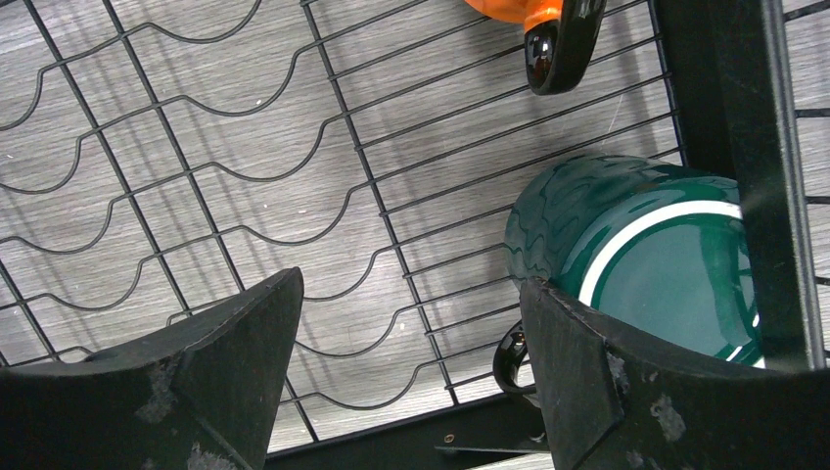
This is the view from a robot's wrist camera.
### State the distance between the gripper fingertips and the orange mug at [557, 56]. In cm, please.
about 9 cm

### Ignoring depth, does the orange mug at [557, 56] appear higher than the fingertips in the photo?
yes

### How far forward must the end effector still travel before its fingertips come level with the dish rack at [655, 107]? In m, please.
about 0.10 m

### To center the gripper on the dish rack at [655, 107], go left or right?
right

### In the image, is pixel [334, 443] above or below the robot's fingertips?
below

